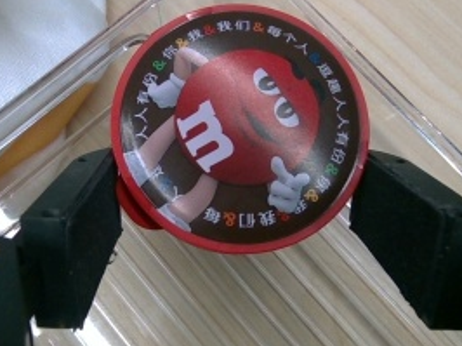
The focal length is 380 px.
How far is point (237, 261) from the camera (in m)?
0.162
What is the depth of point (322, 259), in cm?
16.3
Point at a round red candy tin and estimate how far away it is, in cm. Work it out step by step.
Location: (238, 129)
Endpoints: (112, 129), (367, 129)
Size in pixels = 367 - 112 = 255 px
True size ≈ 5.6 cm
Depth = focal length · true size / size in pixels = 380 · 5.6 / 255 = 8.3 cm
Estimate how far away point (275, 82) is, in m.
0.083
